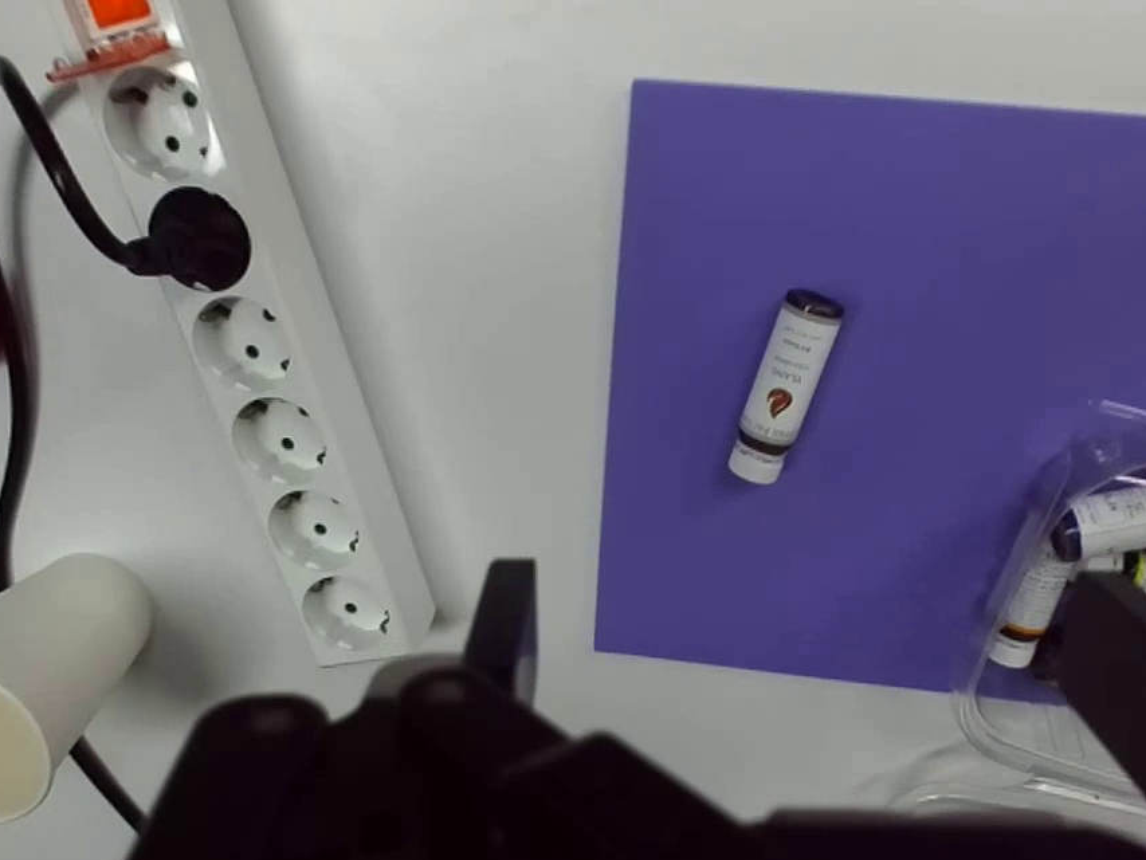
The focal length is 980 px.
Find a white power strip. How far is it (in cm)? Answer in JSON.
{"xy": [177, 105], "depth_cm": 36.8}
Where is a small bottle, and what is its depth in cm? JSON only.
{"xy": [809, 317], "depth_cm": 37.6}
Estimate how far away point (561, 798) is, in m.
0.089
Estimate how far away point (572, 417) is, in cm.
43.0
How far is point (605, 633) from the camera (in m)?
0.473
